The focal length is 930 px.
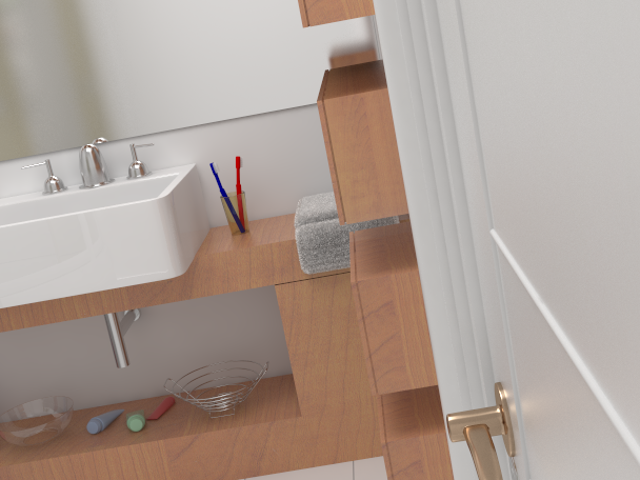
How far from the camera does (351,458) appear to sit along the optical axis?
2.82 metres

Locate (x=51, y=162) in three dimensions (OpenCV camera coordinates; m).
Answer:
(-0.86, -0.25, 2.98)

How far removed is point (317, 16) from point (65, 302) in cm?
138

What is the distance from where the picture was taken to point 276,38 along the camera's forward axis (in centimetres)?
286

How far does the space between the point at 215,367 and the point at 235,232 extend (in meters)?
0.55

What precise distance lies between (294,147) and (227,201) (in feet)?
0.98

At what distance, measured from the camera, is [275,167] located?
297 cm

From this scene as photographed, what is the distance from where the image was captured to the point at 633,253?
314mm

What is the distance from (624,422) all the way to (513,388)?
1.19ft

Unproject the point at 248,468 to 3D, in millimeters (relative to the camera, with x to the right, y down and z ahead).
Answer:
(-215, 692, 2837)

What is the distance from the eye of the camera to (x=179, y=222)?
2.56 metres

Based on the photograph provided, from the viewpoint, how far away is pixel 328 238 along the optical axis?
2.62 metres

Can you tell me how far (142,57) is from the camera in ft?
9.47

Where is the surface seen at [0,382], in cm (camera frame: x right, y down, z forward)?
(-108, 48, 317)

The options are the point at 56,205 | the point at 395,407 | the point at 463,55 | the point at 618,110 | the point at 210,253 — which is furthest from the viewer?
the point at 56,205

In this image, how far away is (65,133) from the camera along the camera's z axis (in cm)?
295

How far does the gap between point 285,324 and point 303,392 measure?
22 centimetres

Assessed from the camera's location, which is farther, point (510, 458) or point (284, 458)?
point (284, 458)

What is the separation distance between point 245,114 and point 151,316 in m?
0.75

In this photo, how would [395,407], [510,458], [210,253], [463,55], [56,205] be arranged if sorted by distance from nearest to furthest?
[463,55]
[510,458]
[395,407]
[210,253]
[56,205]

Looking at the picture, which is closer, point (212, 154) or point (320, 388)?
point (320, 388)

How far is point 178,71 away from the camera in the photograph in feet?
9.50

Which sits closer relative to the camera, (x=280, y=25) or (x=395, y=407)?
(x=395, y=407)
